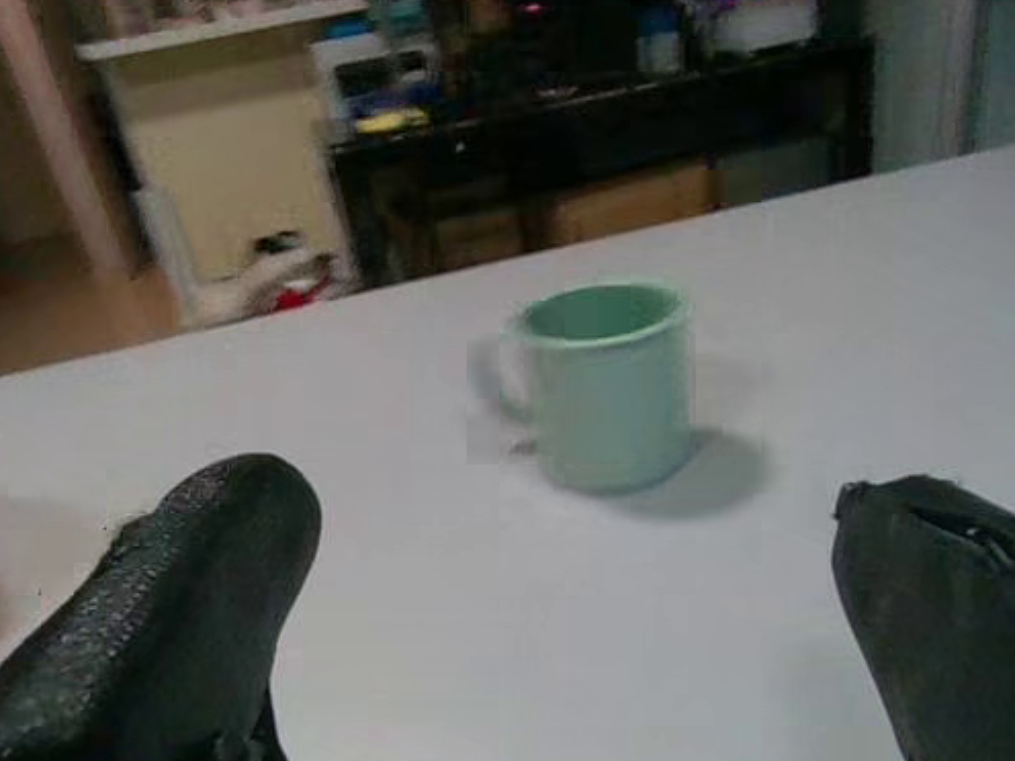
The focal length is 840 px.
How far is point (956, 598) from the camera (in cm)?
7.7
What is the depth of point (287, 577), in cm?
9.3
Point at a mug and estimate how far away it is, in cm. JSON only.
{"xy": [606, 348], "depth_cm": 35.7}
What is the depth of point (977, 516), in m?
0.08
